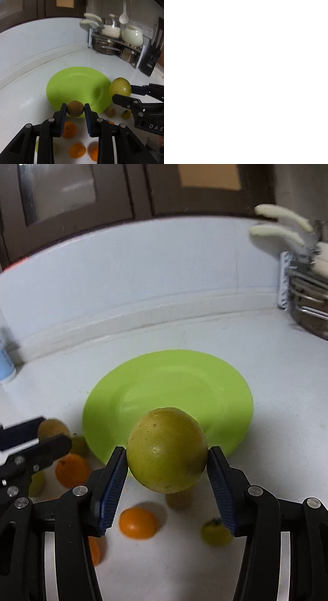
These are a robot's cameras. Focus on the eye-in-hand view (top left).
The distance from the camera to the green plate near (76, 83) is 27.1 centimeters.
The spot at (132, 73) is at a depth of 36.7 centimeters.
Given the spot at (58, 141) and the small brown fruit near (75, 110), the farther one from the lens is the spot at (58, 141).
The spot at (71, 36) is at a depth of 42.9 centimeters.
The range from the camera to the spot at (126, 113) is 17.3 centimeters.
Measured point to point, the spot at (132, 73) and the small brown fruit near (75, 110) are 40.5 centimeters apart.
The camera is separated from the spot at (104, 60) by 43.9 centimeters.
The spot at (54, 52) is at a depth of 39.5 centimeters.
